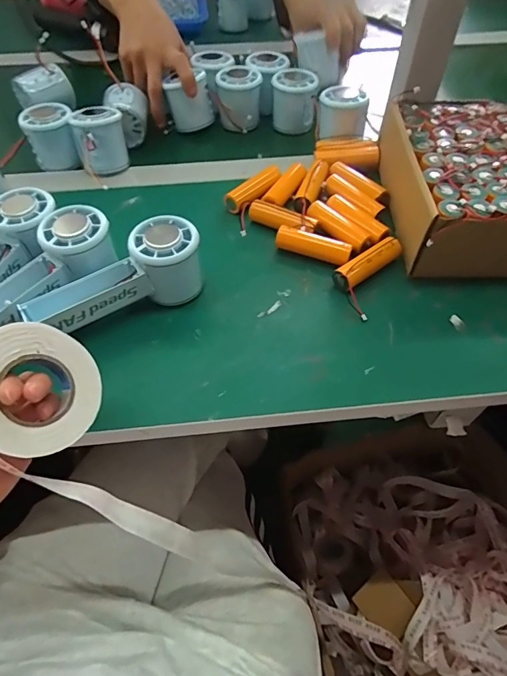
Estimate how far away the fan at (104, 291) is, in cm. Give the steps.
Opposite edges: (18, 307), (200, 260)
Actual size: about 15.9 cm
Size in pixels = sqrt((200 - 18)^2 + (307 - 260)^2) = 188 px
Focal length: about 430 px
Depth = focal length * actual size / size in pixels = 430 * 15.9 / 188 = 36.4 cm
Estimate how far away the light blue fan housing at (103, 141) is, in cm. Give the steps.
Opposite edges: (94, 105), (106, 177)
Actual size: about 8.3 cm
Size in pixels = sqrt((106 - 94)^2 + (177 - 105)^2) = 73 px
Depth = focal length * actual size / size in pixels = 430 * 8.3 / 73 = 48.9 cm
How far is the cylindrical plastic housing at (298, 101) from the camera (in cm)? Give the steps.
Opposite edges: (295, 68), (295, 135)
Actual size: about 8.8 cm
Size in pixels = 135 - 68 = 67 px
Depth = focal length * actual size / size in pixels = 430 * 8.8 / 67 = 56.5 cm
